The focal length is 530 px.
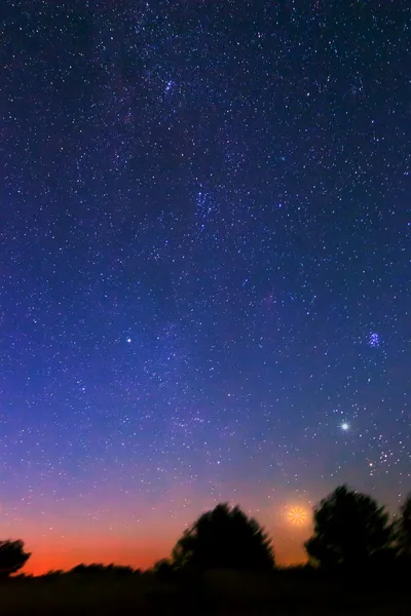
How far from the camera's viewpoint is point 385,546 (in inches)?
1457

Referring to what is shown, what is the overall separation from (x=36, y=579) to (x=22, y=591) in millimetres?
8370

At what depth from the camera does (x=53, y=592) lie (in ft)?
71.4

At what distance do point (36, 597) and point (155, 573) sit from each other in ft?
26.4

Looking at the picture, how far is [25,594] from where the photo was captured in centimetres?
2195

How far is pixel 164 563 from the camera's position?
41156 mm

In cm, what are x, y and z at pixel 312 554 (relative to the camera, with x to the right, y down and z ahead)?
(815, 1876, 4006)

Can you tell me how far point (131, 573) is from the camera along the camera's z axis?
31.4m

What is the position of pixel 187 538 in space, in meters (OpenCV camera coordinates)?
(-1.56, 19.97, 45.69)

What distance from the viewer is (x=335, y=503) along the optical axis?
138ft

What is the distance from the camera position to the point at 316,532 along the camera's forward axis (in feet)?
135

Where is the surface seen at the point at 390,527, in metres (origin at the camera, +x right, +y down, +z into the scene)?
(13.12, 15.52, 37.34)

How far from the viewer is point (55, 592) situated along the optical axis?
21.7 metres

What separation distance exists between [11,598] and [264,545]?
2765 centimetres

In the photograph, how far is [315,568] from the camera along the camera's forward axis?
2822 cm

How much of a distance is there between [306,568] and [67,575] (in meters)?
14.0
